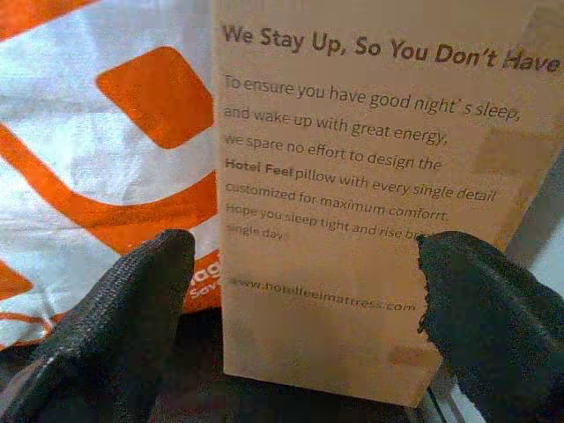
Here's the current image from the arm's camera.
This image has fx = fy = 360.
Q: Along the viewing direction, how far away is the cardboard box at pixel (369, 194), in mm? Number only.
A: 187
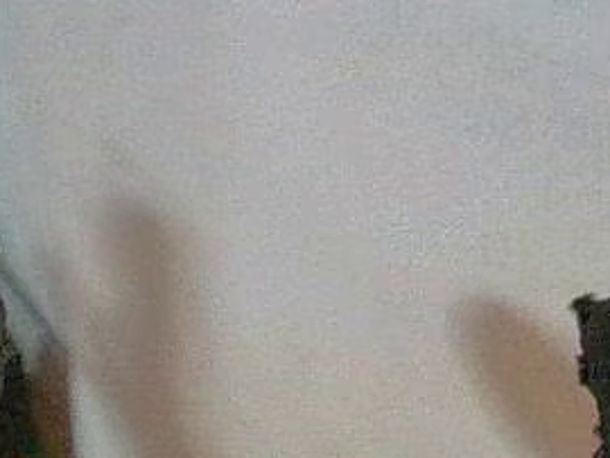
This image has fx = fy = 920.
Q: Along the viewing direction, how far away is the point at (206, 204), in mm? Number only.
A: 314
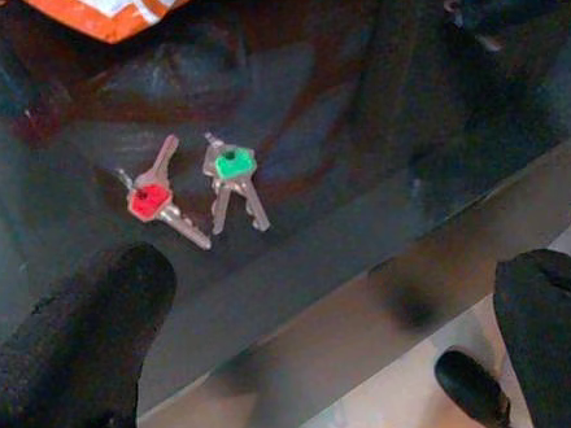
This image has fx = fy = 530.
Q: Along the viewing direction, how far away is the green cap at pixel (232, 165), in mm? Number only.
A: 263
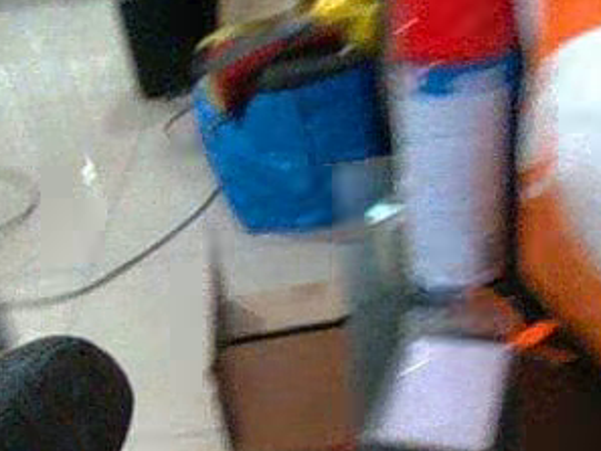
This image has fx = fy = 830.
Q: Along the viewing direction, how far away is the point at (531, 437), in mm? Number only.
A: 381
